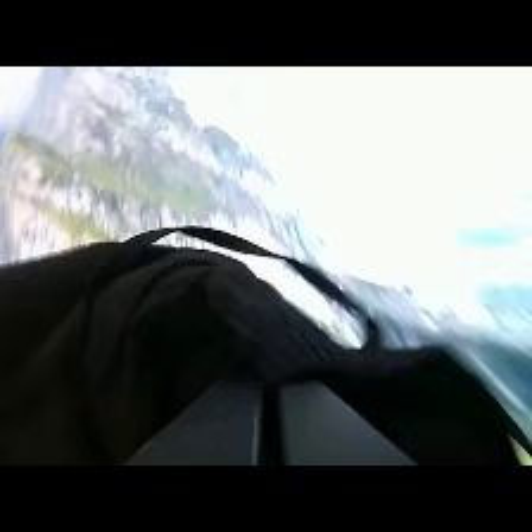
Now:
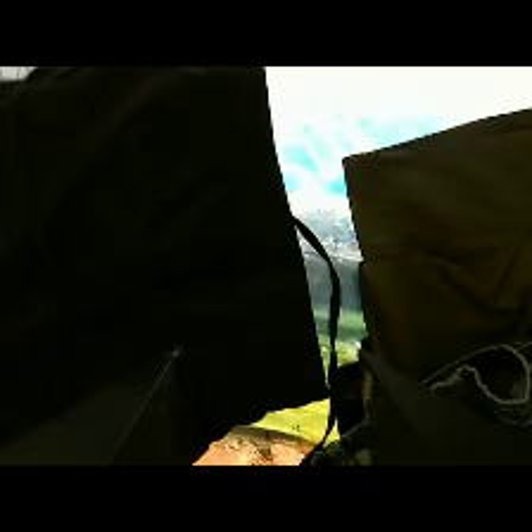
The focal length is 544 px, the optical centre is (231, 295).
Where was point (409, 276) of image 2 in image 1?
out of view
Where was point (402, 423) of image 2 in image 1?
on the gripper
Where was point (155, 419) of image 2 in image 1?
on the gripper
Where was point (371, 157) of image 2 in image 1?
out of view
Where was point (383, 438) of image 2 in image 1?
on the gripper
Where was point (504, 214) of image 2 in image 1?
out of view
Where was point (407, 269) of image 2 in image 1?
out of view
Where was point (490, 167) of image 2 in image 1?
out of view
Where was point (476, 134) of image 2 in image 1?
out of view
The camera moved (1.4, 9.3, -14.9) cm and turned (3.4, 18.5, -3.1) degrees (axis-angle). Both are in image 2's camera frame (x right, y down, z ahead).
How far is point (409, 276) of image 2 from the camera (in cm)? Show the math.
Same point in image 1: out of view, so can't triangulate
Depth by eye ≈ 41.3 cm
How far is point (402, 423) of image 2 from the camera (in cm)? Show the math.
Same point in image 1: it moves with the camera, so can't triangulate
Depth by eye ≈ 12.9 cm
